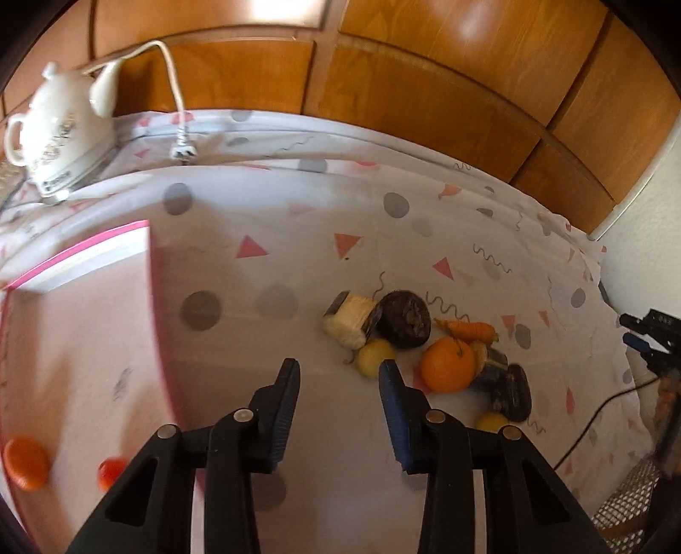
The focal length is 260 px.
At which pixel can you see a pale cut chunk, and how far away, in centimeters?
[347, 322], 16.0 centimeters

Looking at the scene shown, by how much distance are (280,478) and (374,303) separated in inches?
4.91

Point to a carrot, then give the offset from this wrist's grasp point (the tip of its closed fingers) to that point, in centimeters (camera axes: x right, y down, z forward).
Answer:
(470, 329), offset (11.2, -0.7, 7.1)

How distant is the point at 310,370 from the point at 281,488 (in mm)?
78

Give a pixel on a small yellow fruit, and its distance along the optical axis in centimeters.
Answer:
[373,357], 15.9 centimeters

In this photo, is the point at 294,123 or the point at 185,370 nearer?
the point at 185,370

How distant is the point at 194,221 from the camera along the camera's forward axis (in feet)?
0.650

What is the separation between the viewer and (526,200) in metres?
0.389

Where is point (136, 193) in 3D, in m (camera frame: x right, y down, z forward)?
(-0.187, -0.095, 0.175)

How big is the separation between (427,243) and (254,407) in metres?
0.238

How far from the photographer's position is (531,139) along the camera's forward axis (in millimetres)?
297

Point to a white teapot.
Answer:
(55, 132)

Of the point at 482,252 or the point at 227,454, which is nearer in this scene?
the point at 227,454

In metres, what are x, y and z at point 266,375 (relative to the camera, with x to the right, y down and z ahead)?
(-0.045, 0.049, 0.154)

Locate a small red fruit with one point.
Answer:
(112,471)

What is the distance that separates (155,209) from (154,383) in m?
0.156

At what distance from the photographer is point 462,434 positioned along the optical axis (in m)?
0.065

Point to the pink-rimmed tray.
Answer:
[85, 252]

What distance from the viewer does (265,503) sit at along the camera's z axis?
11.1 centimetres

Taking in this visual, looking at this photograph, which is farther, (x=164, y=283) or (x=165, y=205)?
(x=165, y=205)

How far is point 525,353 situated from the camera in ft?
0.726

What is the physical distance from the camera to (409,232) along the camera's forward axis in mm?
261

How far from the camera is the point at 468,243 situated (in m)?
0.283
